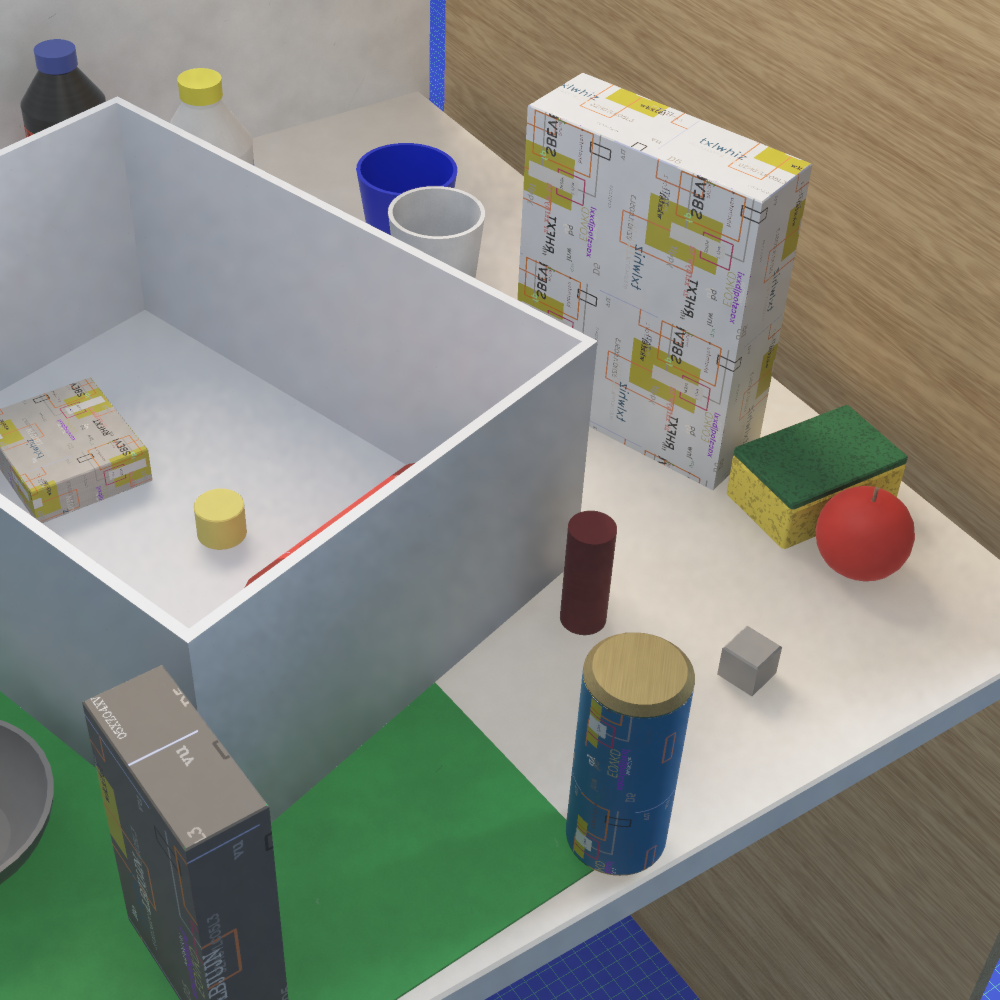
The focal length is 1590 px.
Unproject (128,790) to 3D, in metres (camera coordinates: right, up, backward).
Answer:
(-0.156, -0.122, -0.671)

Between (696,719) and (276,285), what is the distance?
1.291 ft

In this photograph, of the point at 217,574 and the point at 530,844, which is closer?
the point at 530,844

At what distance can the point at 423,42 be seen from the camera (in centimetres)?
140.3

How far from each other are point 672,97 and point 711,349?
294mm

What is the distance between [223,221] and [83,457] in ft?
0.590

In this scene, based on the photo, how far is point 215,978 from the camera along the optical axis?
0.693 metres

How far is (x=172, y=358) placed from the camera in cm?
112.3

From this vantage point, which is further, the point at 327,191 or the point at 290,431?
the point at 327,191

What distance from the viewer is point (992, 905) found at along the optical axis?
121.3 cm

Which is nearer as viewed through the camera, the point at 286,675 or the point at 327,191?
the point at 286,675

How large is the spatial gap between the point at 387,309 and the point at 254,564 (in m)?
0.176

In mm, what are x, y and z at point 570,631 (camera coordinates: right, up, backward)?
(42, -78, -950)

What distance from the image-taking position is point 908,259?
41.00 inches

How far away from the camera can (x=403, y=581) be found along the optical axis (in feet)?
2.724

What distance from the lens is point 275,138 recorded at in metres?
1.361

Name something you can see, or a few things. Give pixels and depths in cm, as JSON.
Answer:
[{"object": "cylinder", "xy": [220, 519], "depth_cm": 96.8}, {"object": "box", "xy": [69, 450], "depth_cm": 100.5}]

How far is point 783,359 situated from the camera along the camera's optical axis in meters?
1.190
